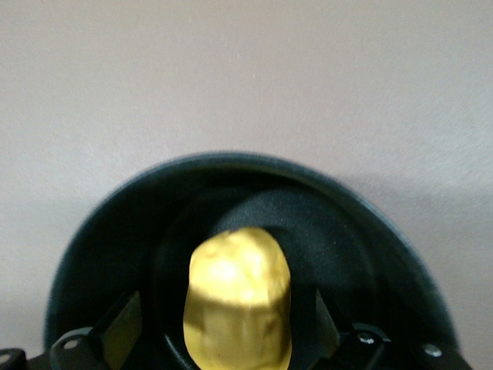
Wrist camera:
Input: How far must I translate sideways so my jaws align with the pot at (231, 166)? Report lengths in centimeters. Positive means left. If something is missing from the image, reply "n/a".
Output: -0.2
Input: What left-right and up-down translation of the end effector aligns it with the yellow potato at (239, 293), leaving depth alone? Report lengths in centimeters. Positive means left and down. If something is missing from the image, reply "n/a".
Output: [-0.6, -0.5]
